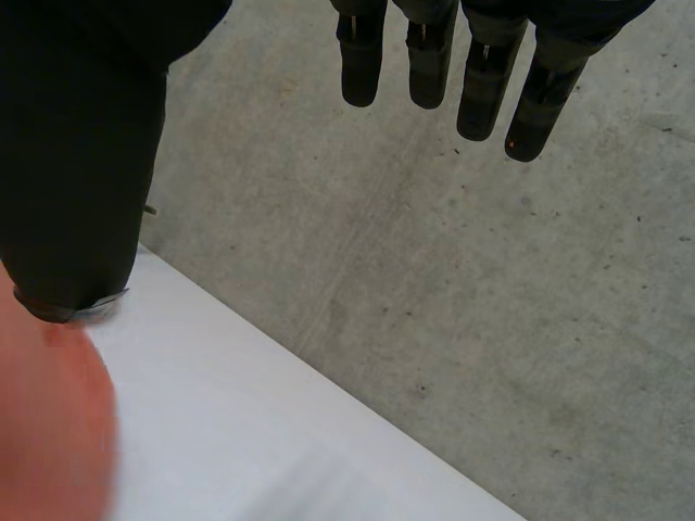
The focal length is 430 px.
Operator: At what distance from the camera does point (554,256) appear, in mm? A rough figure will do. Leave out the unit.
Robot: 608
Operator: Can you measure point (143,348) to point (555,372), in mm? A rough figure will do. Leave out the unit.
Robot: 557
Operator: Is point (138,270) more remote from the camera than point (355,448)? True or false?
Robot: True
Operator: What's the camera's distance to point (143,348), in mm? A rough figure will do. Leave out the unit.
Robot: 529
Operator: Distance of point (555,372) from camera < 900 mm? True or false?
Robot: True
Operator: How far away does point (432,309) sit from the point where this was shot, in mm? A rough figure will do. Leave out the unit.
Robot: 668
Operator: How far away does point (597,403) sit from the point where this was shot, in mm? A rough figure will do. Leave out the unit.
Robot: 585
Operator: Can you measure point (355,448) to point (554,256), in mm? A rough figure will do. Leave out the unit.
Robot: 383
